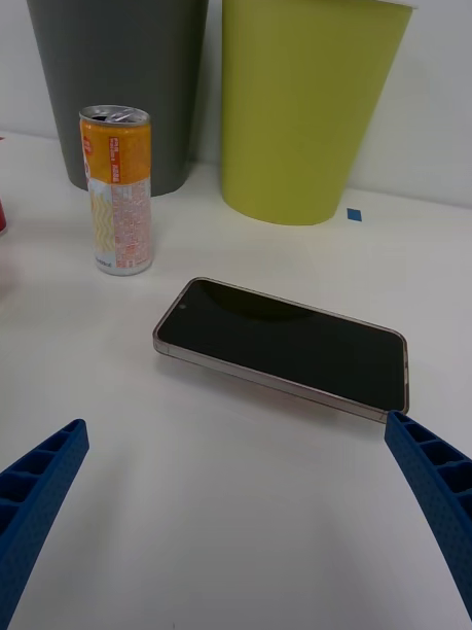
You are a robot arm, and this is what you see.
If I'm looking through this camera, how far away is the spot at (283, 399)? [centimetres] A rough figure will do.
28 cm
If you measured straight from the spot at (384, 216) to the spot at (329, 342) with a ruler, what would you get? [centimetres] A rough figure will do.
35 cm
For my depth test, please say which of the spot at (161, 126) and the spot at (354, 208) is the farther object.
The spot at (354, 208)
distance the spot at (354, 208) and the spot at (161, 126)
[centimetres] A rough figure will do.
28 cm
